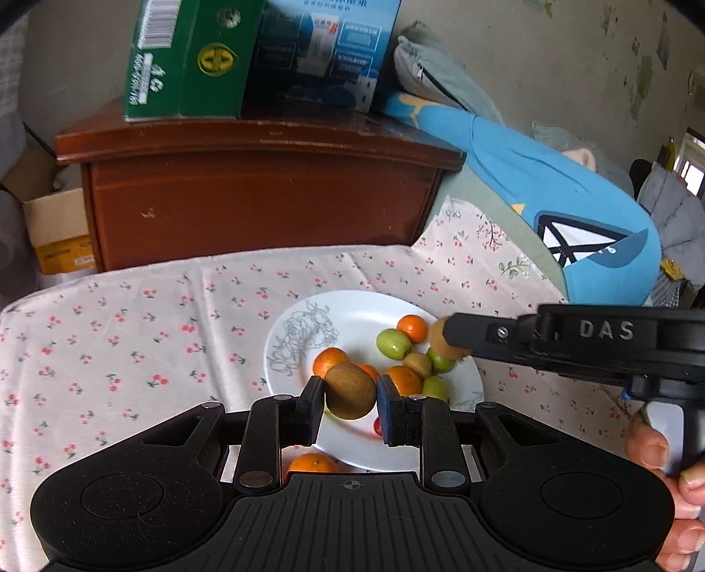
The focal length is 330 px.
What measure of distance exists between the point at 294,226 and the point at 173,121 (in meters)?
0.199

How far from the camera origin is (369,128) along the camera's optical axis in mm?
360

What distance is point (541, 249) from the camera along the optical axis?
0.342 m

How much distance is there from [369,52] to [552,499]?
0.605 m

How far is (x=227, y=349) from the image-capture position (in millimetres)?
278

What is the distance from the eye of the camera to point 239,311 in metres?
0.316

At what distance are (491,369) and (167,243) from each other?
39.1 cm

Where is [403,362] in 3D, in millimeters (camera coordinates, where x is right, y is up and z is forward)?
(46, -53, 293)

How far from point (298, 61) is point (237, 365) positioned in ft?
1.636

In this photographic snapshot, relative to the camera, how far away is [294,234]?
40.1 centimetres

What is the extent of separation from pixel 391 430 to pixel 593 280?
31.8 cm

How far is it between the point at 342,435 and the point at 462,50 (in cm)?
95.7

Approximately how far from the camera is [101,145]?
0.205 meters

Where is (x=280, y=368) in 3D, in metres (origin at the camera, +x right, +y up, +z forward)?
(-0.060, -0.054, 0.264)

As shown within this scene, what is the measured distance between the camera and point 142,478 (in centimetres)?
5.2

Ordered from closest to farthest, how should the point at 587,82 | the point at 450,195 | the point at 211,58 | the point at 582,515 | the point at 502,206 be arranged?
the point at 582,515 < the point at 211,58 < the point at 502,206 < the point at 450,195 < the point at 587,82

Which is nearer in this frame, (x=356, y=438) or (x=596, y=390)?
(x=356, y=438)

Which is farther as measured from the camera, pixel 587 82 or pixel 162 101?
pixel 587 82

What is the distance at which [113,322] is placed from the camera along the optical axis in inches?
10.21

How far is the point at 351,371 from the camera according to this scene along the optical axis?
0.496 ft

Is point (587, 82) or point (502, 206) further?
point (587, 82)

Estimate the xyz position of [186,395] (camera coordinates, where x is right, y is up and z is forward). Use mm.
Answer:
(-134, -74, 233)

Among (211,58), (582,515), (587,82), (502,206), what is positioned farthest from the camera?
(587,82)
